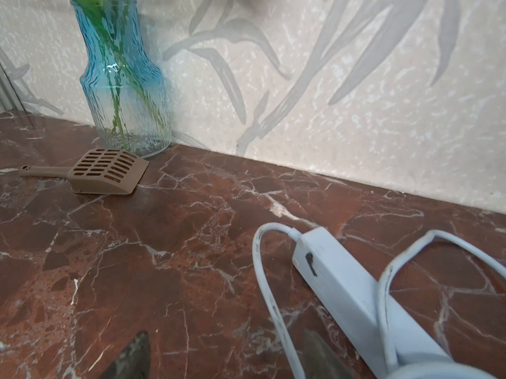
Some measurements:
### Suppose the gripper grabbed at its current spot and missed the power strip; from the camera's view, was the power strip to the right or left of the miss?
right

### As seen from the camera, a string stretched from the gripper to the power strip would run in which direction, left or right?
right

